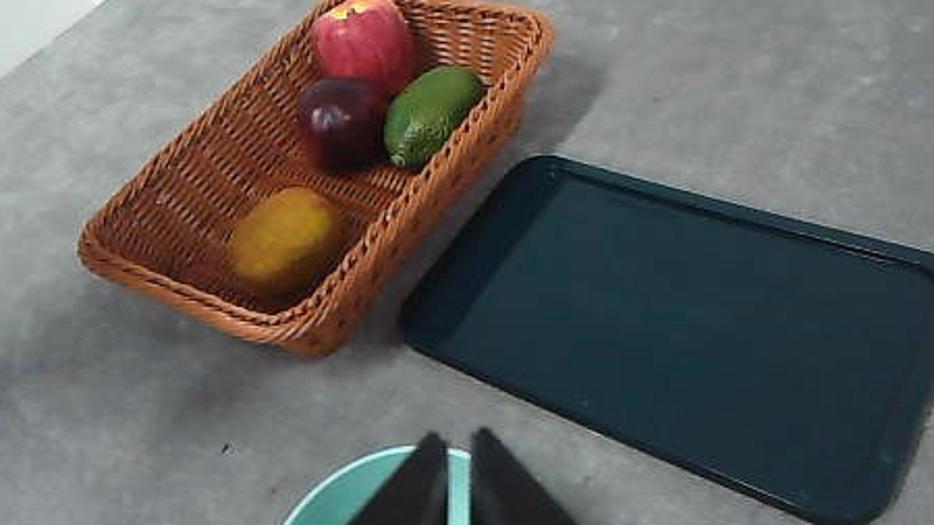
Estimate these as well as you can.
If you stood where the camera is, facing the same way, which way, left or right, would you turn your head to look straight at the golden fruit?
left
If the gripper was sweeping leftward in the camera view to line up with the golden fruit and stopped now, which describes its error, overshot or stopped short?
stopped short
